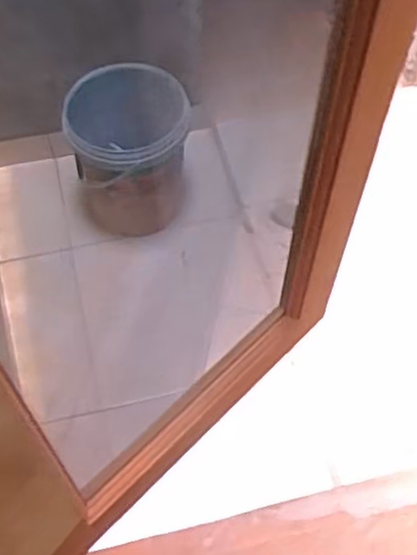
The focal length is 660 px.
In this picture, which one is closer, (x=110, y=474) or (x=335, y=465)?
(x=110, y=474)

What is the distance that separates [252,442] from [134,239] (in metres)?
0.690

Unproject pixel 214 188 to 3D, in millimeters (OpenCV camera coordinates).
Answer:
(15, -259, 1967)

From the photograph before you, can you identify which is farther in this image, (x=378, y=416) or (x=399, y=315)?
(x=399, y=315)

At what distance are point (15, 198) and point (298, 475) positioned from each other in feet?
3.677

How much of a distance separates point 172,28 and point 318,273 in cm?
133.2

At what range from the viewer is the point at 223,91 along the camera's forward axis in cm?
190.8

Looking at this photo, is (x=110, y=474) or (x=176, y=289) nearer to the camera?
(x=110, y=474)

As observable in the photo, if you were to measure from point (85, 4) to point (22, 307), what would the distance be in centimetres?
79.3

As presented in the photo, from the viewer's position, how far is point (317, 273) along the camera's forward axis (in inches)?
25.25

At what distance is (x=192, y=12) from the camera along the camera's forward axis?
175.6 cm

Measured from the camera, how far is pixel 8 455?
0.362 m

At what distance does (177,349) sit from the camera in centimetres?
164.7

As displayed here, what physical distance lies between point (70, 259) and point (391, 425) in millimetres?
945

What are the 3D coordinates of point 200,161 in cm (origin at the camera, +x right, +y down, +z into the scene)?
(-2.5, -33.5, 193.9)

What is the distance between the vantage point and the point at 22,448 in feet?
1.227

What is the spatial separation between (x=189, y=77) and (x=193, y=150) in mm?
201

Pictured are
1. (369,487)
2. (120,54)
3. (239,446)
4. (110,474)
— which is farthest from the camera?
(120,54)

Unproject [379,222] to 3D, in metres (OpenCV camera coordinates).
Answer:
(0.502, -0.160, 1.990)

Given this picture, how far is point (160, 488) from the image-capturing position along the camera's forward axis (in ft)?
4.437

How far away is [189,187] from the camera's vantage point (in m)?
1.904

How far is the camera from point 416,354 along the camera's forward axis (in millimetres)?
1590

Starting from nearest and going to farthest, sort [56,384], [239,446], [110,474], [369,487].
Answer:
[110,474] → [369,487] → [239,446] → [56,384]
